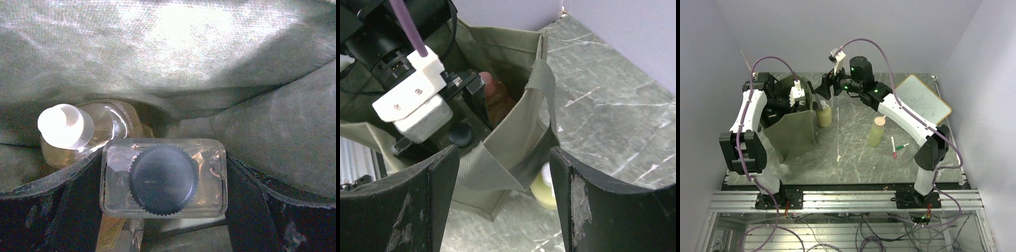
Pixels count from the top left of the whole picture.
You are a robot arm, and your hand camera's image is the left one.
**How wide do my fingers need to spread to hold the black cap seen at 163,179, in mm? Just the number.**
32

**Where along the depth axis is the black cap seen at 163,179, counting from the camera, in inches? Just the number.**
3.7

